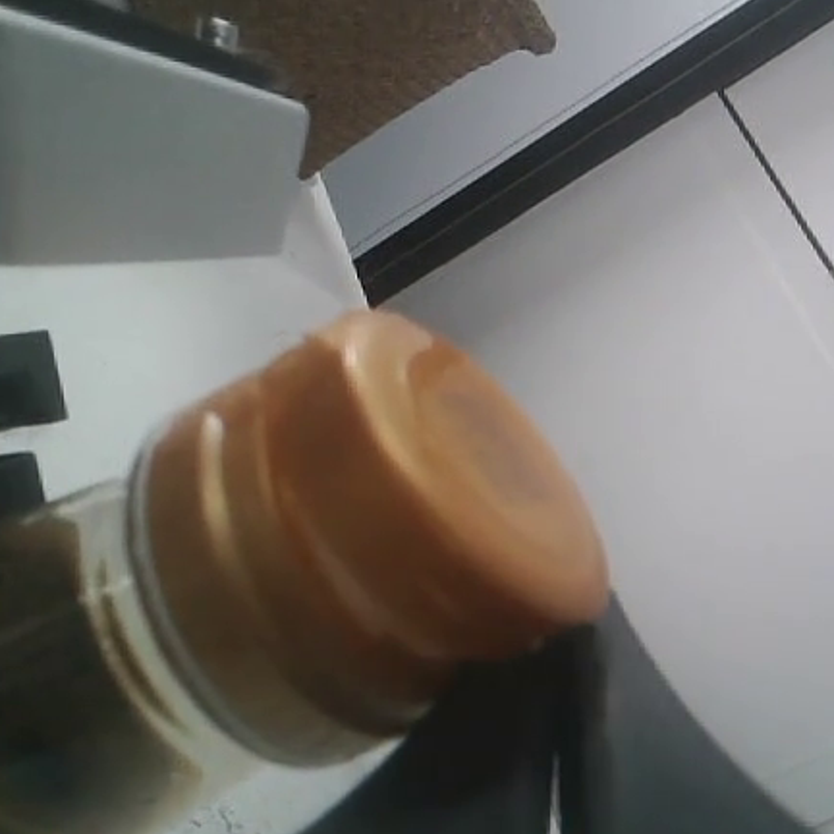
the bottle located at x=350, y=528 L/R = Left
